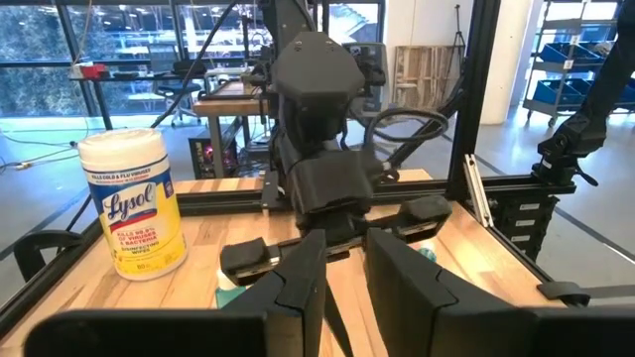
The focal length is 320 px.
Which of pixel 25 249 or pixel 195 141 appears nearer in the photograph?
pixel 25 249

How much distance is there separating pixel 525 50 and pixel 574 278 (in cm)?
330.0

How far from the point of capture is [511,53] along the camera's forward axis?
3.745 m

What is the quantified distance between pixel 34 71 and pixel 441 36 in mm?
5311

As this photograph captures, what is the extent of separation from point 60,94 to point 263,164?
3254 millimetres

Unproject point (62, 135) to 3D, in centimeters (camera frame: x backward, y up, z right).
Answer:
(-403.7, 58.8, -327.4)

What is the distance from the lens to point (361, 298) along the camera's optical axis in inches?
17.44

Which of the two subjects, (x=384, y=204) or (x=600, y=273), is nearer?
(x=384, y=204)

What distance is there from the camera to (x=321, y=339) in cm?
38.4

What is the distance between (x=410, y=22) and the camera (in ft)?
14.441

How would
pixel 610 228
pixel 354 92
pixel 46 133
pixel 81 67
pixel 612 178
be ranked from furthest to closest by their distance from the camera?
pixel 46 133, pixel 81 67, pixel 612 178, pixel 610 228, pixel 354 92

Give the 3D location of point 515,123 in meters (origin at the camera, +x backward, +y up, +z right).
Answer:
(-4.187, 0.764, 2.574)

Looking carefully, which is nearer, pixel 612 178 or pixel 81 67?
pixel 612 178

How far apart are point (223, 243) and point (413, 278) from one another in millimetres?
546

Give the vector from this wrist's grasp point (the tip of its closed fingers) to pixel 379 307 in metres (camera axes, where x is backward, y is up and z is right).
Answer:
(0.021, -0.016, 0.007)

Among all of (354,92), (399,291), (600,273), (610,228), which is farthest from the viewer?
(610,228)

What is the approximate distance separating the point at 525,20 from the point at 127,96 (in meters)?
4.798

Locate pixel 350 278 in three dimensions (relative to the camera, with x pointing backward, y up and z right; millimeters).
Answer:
(-484, -146, 47)

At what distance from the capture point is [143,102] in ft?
12.992

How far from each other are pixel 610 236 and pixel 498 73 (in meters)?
2.456

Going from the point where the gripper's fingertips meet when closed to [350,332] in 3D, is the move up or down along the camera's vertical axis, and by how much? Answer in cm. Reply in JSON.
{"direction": "down", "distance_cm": 16.6}

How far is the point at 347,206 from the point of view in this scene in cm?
23.5

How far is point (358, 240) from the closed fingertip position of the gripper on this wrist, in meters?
0.151

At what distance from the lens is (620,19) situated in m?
0.546

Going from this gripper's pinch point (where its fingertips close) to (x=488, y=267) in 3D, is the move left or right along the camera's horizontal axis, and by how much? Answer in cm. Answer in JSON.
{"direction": "right", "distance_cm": 25.5}

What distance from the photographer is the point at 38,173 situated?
124.97 inches

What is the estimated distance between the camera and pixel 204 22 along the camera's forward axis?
373.4 centimetres
